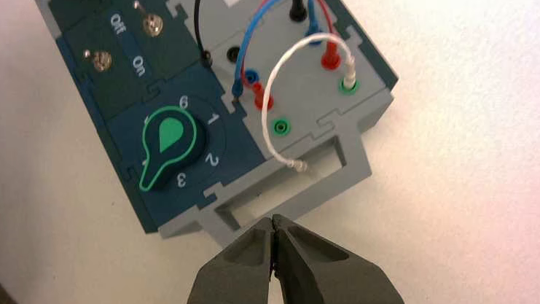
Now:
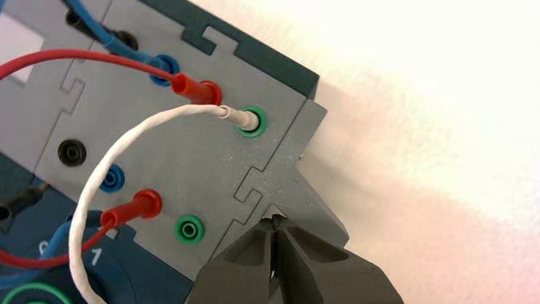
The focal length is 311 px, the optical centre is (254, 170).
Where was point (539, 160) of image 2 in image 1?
out of view
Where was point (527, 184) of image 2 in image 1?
out of view
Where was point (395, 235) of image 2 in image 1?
[473, 108]
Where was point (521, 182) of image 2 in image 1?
out of view
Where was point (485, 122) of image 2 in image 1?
out of view
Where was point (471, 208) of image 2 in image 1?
[535, 92]
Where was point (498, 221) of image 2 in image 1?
out of view
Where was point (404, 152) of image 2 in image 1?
[484, 50]
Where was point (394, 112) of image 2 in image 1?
[479, 22]
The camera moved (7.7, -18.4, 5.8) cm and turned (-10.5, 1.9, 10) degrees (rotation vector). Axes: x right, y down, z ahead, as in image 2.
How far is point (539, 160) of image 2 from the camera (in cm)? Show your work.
Same point in image 1: out of view, so can't triangulate
Depth: about 19.0 cm
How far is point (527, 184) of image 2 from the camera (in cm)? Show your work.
Same point in image 1: out of view, so can't triangulate
Depth: about 19.3 cm
